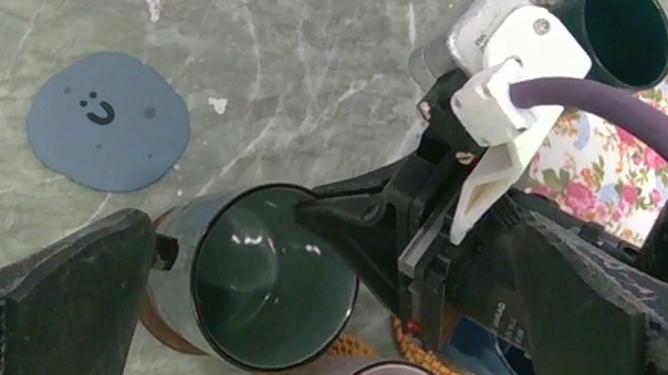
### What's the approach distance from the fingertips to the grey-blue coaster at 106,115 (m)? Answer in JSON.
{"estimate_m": 0.177}

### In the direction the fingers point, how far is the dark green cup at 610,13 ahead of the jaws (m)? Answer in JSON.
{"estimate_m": 0.319}

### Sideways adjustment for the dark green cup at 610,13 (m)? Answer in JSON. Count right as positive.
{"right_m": 0.200}

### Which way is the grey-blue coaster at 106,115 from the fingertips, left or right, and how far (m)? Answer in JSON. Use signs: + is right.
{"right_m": -0.142}

